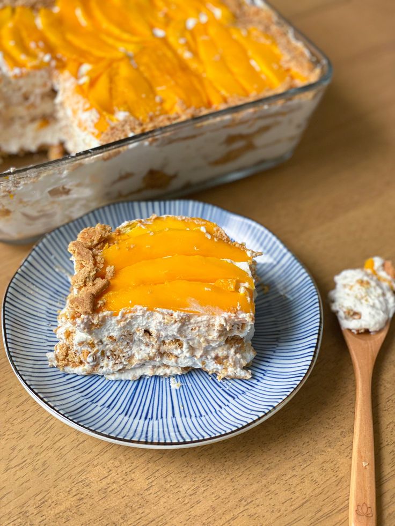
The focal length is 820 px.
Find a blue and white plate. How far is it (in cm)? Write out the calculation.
Position in the image: (159, 395)
Edge pixels: (5, 341), (318, 343)
Size in pixels = sqrt((318 - 5)^2 + (343 - 341)^2) = 313 px
Real size ≈ 16.0 cm
Depth = focal length * real size / size in pixels = 820 * 16.0 / 313 = 41.9 cm
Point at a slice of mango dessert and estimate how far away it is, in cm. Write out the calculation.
Position in the image: (158, 301)
Edge pixels: (60, 313), (253, 289)
Size in pixels = sqrt((253 - 60)^2 + (313 - 289)^2) = 194 px
Real size ≈ 9.7 cm
Depth = focal length * real size / size in pixels = 820 * 9.7 / 194 = 41.0 cm
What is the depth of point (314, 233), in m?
0.52
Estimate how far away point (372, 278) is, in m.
0.47
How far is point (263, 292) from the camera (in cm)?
46.4
